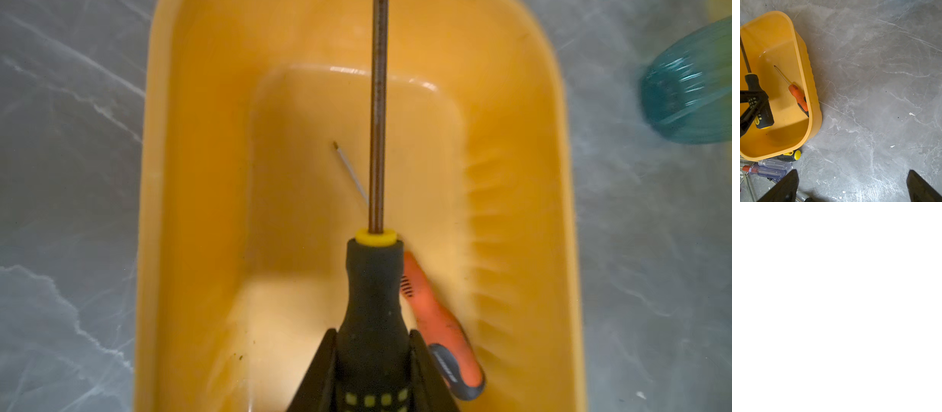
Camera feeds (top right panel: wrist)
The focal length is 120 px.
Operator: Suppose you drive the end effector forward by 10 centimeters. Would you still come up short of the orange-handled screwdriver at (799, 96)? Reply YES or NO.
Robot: YES
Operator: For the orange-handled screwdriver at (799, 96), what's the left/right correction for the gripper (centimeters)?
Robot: 10.6 centimeters left
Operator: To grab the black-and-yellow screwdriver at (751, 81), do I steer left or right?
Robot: left
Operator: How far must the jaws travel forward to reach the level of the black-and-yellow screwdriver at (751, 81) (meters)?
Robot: 0.150 meters
